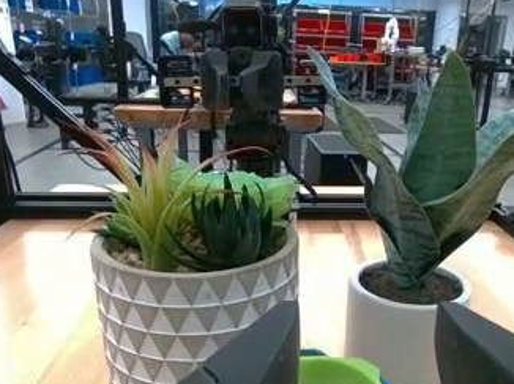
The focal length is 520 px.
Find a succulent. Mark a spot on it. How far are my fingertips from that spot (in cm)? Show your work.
Where the fingertips would meet: pixel (367, 337), depth ≈ 10.9 cm
Succulent: pixel (232, 232), depth ≈ 28.4 cm
Forward = object depth − fingertip depth = 28.4 − 10.9 = 17.5 cm
Right of the fingertips ≈ -5.7 cm
Down from the fingertips ≈ -2.8 cm
Total distance = √(forward² + right² + down²) = √(17.5² + (-5.7)² + (-2.8)²) = 18.6 cm
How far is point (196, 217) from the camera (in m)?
0.284
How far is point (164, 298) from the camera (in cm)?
27.5
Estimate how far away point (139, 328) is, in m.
0.285
